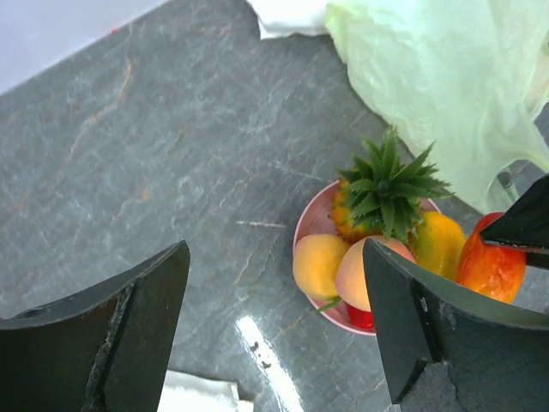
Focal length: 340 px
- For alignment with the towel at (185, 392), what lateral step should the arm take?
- Approximately 10.3 centimeters left.
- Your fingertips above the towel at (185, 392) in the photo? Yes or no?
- Yes.
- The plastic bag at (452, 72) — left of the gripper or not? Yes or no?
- no
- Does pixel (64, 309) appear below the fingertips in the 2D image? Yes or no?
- Yes.
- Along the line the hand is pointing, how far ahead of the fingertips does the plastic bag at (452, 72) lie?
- Approximately 28.1 centimeters.
